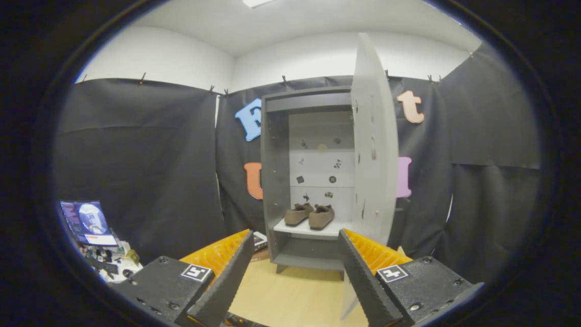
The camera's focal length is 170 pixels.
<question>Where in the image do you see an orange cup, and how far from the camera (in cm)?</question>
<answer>I don't see the orange cup anywhere in the frame.</answer>
<question>does the cabinet exceed 50 centimetres in distance from the camera
(Y/N)</question>
<answer>Y</answer>
